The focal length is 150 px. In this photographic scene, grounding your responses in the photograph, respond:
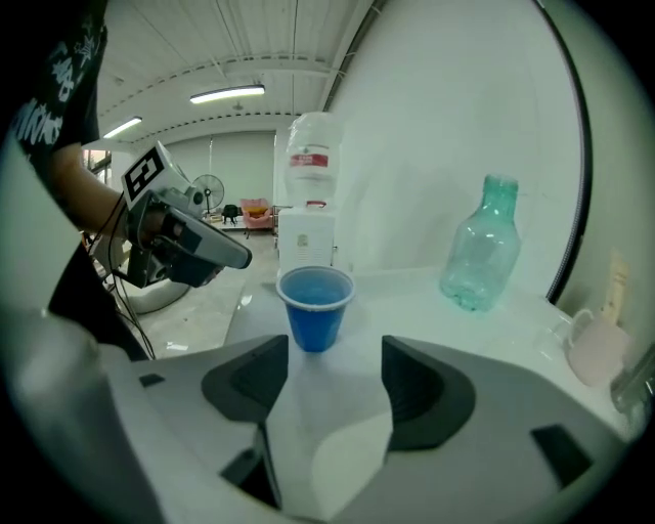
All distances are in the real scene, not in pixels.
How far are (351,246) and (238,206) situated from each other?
3.54 metres

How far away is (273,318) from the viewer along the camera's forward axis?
0.582 ft

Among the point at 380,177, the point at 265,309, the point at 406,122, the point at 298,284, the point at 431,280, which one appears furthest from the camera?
the point at 380,177

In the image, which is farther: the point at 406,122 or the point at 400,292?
the point at 406,122

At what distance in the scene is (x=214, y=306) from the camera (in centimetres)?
115.9

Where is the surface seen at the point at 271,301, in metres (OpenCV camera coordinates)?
(-0.083, 0.060, 0.201)

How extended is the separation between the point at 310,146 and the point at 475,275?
0.78 meters

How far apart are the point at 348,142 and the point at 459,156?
1.28 m

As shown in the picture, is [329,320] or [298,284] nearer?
[329,320]

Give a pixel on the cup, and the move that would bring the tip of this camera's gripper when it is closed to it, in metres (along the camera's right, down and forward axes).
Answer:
(315,308), offset (-0.006, -0.013, 0.011)

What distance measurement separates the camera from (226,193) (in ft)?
10.75

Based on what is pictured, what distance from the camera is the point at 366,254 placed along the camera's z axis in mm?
1009

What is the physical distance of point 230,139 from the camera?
9.209 ft

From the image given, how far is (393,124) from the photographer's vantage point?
0.63 m

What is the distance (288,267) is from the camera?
811 millimetres

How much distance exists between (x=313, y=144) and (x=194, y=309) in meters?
1.55

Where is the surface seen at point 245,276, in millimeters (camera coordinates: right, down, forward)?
(-1053, 230, 1730)

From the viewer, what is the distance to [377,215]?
0.87 metres
